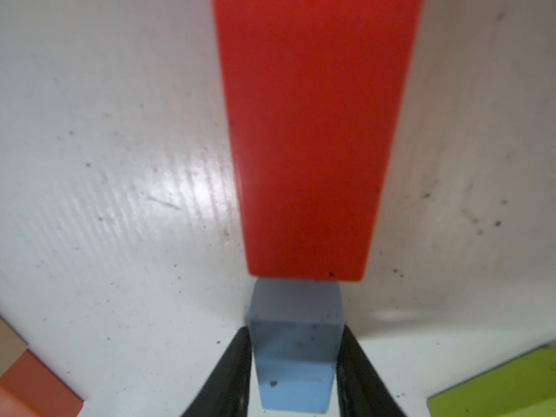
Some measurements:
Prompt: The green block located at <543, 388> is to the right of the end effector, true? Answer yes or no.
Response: Yes.

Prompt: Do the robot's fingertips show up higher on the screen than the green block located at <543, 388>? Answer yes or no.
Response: Yes.

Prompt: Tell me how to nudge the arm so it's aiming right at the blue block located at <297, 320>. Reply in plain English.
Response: To face the blue block located at <297, 320> head-on, the hand should translate 1 millimeter to the right and 25 millimeters up.

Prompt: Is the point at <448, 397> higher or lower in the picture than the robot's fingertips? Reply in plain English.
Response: In the picture, the point at <448, 397> appears lower than the robot's fingertips.

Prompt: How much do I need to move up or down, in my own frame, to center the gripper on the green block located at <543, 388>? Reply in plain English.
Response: The TCP, moving up or down in the tool frame to center on the green block located at <543, 388>, needs to go 9 millimeters down.

